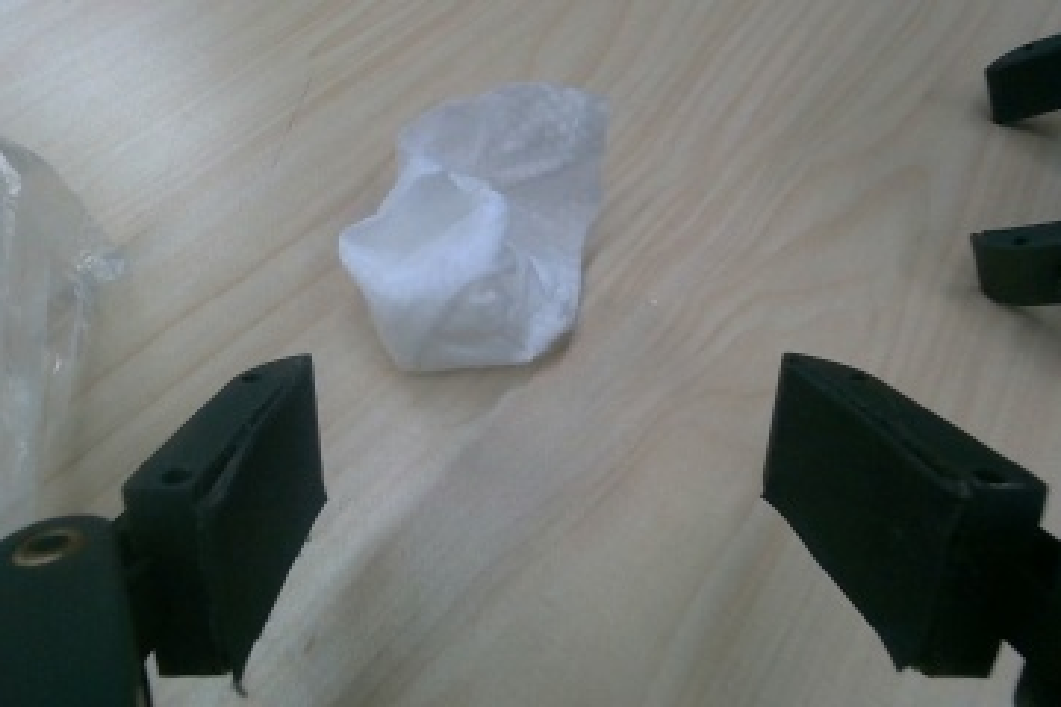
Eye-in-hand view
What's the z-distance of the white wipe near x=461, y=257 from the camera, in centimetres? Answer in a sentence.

In camera coordinates, the white wipe near x=461, y=257 has a depth of 14.7 cm.

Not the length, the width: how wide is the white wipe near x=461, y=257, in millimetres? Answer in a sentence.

The white wipe near x=461, y=257 is roughly 64 mm across.

